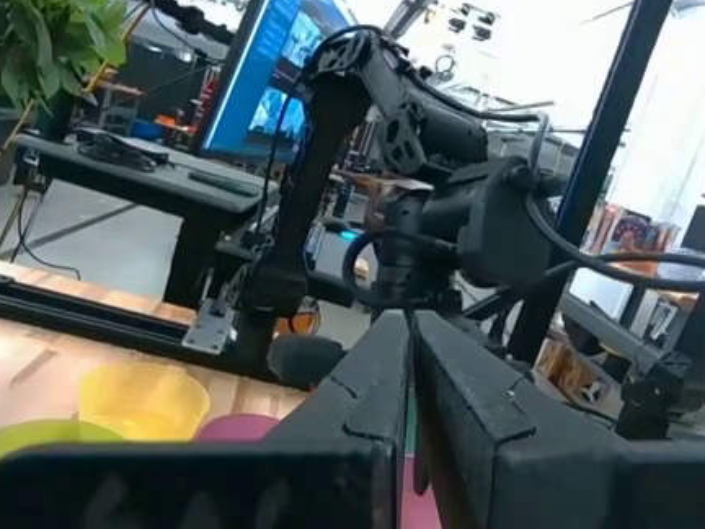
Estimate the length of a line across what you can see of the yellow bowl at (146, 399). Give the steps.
Actual size ≈ 12.6 cm
Edges: (80, 396), (207, 405)
Size in pixels = √((207 - 80)² + (405 - 396)²) = 127 px
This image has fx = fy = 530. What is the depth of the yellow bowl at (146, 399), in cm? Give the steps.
Distance = focal length · actual size / size in pixels = 530 · 12.6 / 127 = 52.6 cm
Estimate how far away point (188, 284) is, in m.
1.087
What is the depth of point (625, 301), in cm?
318.4
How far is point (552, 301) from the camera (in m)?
0.715
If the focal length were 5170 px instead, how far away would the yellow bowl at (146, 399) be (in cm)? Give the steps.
Distance = focal length · actual size / size in pixels = 5170 · 12.6 / 127 = 512.9 cm
